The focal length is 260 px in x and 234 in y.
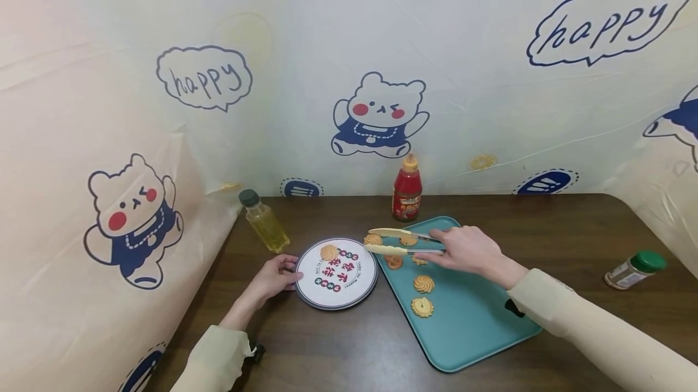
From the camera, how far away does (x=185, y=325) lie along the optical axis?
0.499m

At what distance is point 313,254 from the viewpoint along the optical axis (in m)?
0.590

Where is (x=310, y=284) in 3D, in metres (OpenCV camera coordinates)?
(-0.101, 0.208, 0.541)

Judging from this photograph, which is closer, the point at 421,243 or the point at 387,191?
the point at 421,243

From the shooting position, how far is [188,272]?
18.97 inches

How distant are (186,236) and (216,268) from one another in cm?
12.1

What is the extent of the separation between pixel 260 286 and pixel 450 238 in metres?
0.345

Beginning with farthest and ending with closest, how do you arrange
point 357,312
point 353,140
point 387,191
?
point 387,191, point 353,140, point 357,312

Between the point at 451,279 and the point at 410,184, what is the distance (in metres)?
0.234

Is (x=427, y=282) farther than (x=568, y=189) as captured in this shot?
No

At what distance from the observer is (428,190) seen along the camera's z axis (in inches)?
27.31

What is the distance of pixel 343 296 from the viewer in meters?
0.514

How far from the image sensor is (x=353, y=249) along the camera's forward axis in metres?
0.593

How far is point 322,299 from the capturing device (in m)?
0.514

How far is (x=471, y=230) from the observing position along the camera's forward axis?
45.6 cm

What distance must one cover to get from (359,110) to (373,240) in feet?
0.976

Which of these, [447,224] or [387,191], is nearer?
[447,224]

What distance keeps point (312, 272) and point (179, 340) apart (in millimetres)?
277

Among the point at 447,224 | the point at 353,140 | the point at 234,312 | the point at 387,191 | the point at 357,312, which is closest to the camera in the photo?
the point at 234,312

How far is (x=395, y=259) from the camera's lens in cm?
56.3

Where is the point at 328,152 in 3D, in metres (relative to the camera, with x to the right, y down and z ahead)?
(-0.069, -0.108, 0.588)

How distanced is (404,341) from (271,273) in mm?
277

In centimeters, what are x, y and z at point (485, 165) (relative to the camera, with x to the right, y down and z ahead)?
(29.6, -7.8, 60.0)
